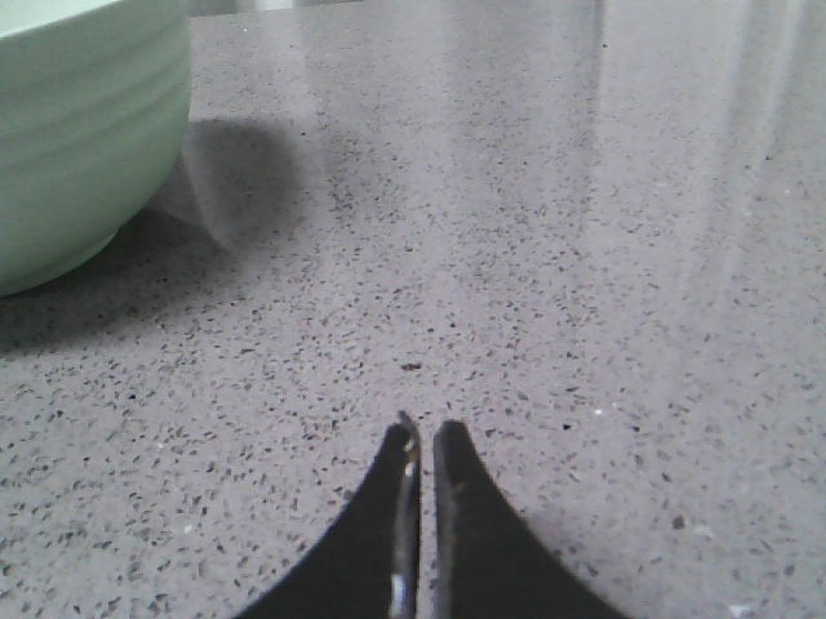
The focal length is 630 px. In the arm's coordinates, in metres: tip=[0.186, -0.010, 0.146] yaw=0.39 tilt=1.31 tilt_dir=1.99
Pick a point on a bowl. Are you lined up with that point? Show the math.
Bowl: at (78, 129)
Spot straight below the gripper: (442, 578)
Offset right in the picture ≈ -0.096 m
Offset up in the picture ≈ 0.110 m
Picture right, in the arm's axes = (cos(yaw), sin(yaw)) = (cos(0.39), sin(0.39)) = (0.925, 0.380)
Picture up, in the arm's axes = (-sin(yaw), cos(yaw)) = (-0.380, 0.925)
Move = offset right · picture right + offset up · picture up = -0.096 · (0.925, 0.380) + 0.110 · (-0.380, 0.925) = (-0.131, 0.065) m
Target = tip + move = (0.186, -0.010) + (-0.131, 0.065) = (0.055, 0.055) m
Length of the move = √((-0.131)² + 0.065²) = 0.146 m
Lined up (within 0.02 m)? 0.146 ≥ 0.02, so no
